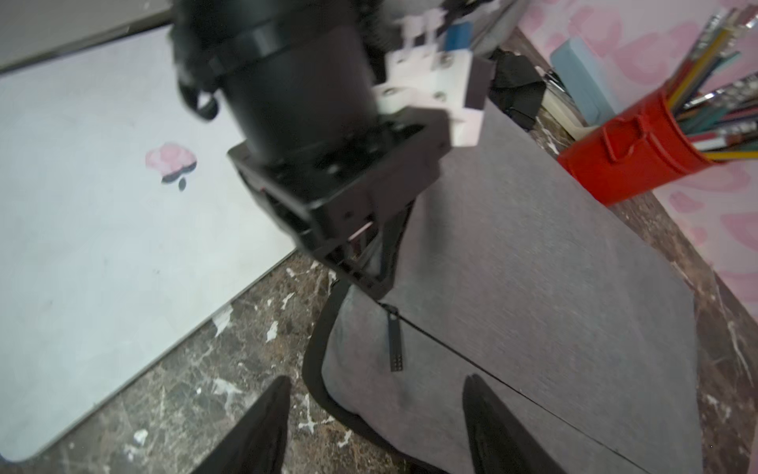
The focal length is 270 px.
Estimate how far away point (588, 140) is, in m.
0.323
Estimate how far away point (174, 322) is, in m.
0.180
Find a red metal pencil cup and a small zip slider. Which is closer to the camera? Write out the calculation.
Red metal pencil cup: pixel (638, 153), depth: about 27.6 cm
Small zip slider: pixel (393, 315), depth: about 18.5 cm
Compare the depths: 18.5 < 27.6
Closer: small zip slider
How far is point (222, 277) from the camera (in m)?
0.197
